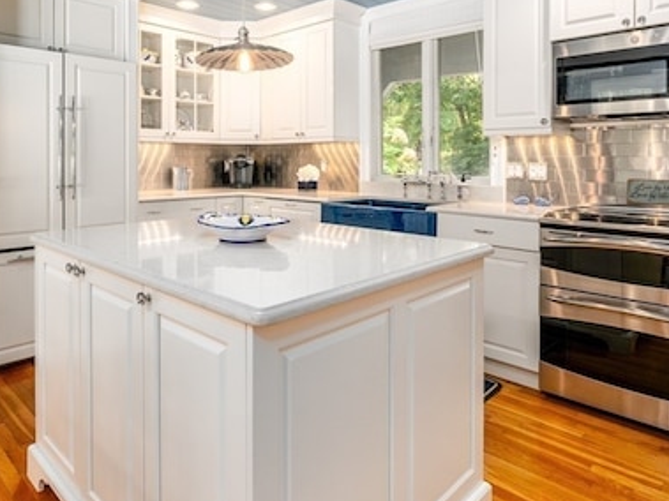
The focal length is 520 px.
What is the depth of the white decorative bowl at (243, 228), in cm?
186.4
